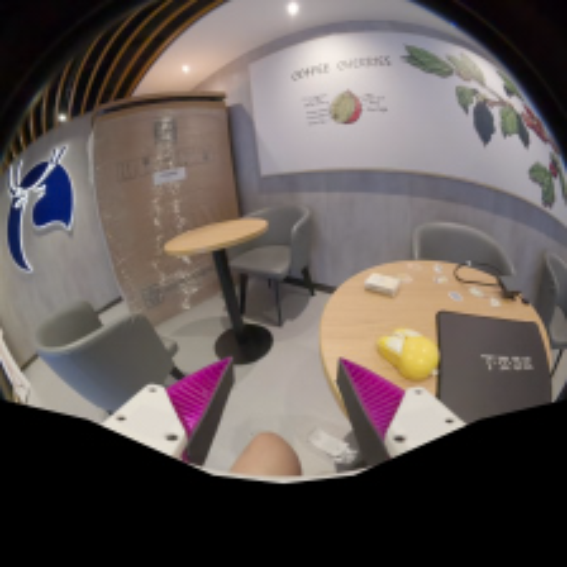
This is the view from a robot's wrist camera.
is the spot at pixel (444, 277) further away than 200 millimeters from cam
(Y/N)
Y

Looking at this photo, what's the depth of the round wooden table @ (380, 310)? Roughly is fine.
around 362 millimeters

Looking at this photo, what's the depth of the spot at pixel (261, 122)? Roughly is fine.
around 1454 millimeters

